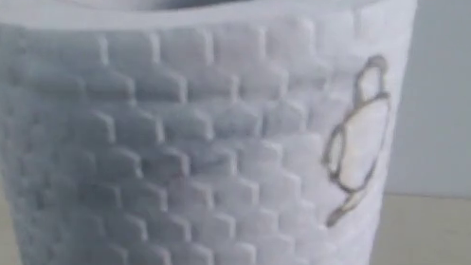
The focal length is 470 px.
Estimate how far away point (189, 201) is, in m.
0.068
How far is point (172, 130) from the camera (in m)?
0.064
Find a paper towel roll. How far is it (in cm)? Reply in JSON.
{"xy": [191, 126], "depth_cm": 6.3}
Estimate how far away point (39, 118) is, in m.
0.069
